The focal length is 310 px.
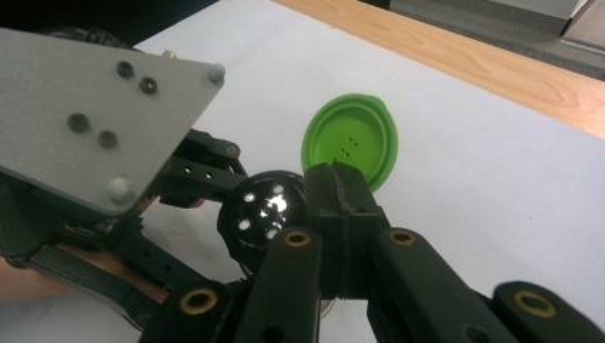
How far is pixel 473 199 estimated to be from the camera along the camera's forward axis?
218 millimetres

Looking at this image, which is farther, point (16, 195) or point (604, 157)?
point (604, 157)

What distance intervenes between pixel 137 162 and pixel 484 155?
24.6cm

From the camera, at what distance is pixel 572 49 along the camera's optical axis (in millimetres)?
1209

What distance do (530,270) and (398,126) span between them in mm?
139

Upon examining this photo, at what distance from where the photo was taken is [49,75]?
6.0 cm

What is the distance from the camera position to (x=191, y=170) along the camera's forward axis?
136 mm

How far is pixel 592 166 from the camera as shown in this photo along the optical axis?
220 millimetres

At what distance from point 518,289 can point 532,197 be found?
18.3 cm

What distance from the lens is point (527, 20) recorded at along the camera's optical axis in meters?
1.31

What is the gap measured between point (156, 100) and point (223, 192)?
8.3 centimetres

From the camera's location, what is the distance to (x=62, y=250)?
0.09 m

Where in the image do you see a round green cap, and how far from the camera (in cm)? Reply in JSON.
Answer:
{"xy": [350, 139], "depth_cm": 11.8}

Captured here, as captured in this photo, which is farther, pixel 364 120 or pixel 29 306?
pixel 29 306

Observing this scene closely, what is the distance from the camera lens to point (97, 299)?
0.09 m

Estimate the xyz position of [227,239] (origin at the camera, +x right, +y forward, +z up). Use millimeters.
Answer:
(-27, 114, -25)

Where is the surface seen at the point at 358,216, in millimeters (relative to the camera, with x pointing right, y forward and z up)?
(17, 89, -13)

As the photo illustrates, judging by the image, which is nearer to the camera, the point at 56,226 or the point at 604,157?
the point at 56,226
